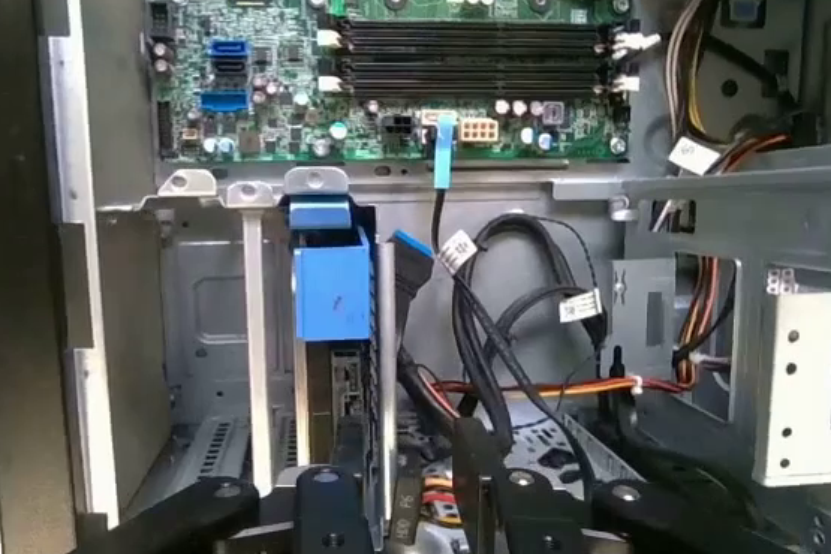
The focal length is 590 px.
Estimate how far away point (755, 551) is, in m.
0.091
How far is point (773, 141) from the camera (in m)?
0.278
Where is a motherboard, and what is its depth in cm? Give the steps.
Pixel: (319, 35)
Opposite edges: (147, 36), (608, 36)
Apparent span = 608 - 147 = 461 px
Real span ≈ 22.8 cm
Depth = focal length * real span / apparent span = 590 * 22.8 / 461 = 29.2 cm
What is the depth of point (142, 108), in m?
0.273
